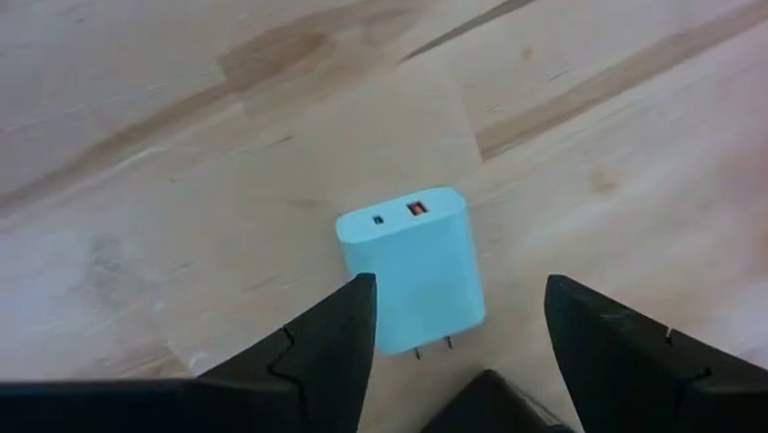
> By how much, and which way, is the pale teal cube at [409, 274] off to the side of the gripper?
1.5 cm to the left
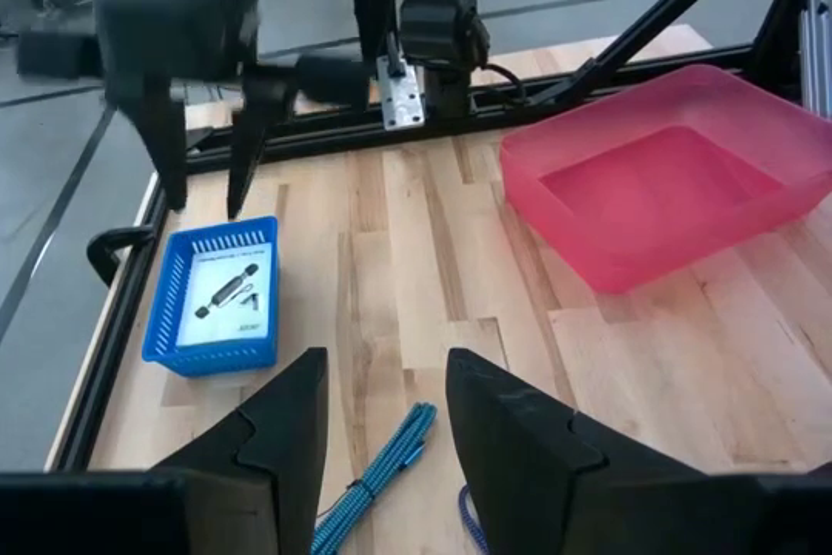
> By how much, and which way, is the white packet at [225, 290] off to the side of the gripper?
12.7 cm to the left
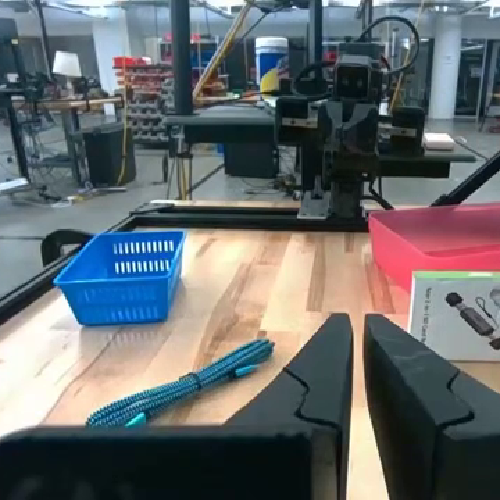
> By how much, and which way, is the flat box at [477, 313] off to the side of the gripper?
14.7 cm to the right
